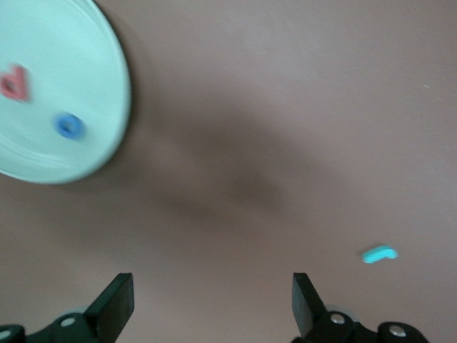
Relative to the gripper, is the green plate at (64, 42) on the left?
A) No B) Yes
B
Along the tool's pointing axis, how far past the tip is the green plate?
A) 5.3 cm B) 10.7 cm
B
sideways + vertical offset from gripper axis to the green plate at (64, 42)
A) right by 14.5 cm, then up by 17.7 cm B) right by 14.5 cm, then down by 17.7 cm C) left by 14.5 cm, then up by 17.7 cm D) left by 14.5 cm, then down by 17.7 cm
C
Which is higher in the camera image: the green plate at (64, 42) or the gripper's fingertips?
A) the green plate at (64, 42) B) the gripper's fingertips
A
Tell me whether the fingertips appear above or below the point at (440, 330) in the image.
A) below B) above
B
